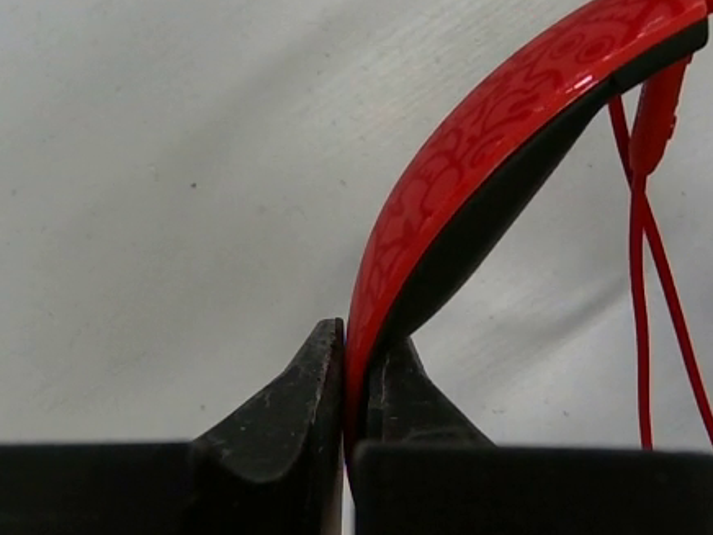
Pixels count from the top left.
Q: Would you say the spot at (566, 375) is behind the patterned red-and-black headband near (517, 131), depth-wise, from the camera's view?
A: Yes
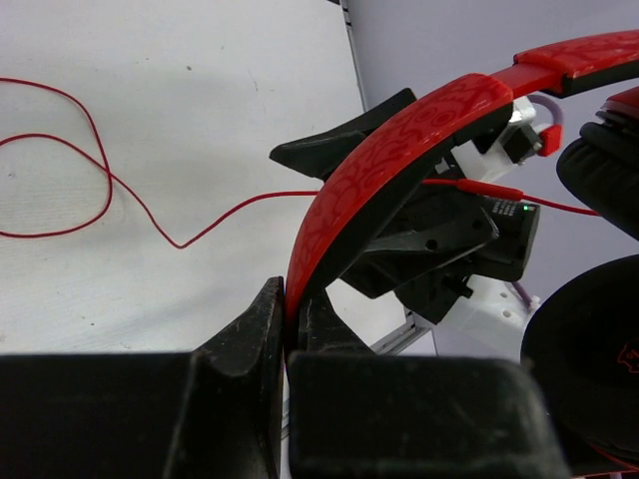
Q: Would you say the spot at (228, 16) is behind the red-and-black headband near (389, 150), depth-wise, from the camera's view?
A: Yes
